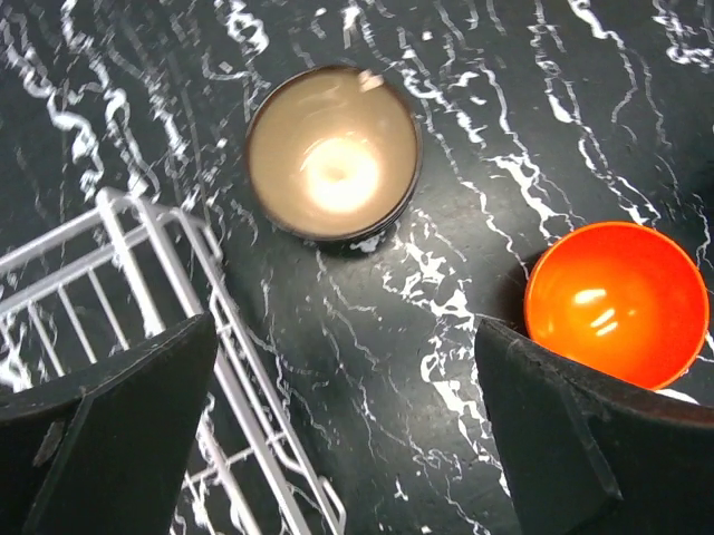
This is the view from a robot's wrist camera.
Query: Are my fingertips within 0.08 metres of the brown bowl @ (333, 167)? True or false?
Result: false
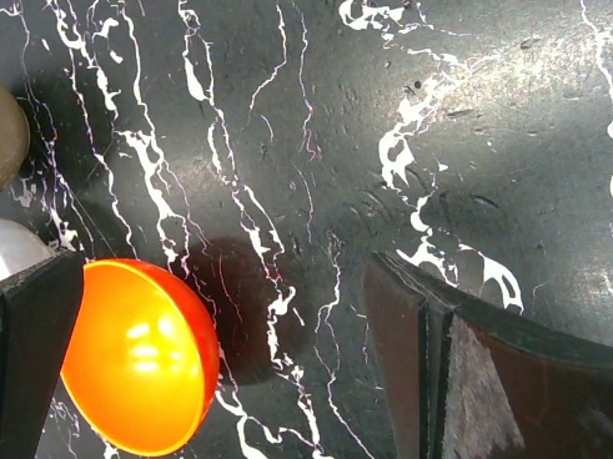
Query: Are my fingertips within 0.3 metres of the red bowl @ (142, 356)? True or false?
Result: true
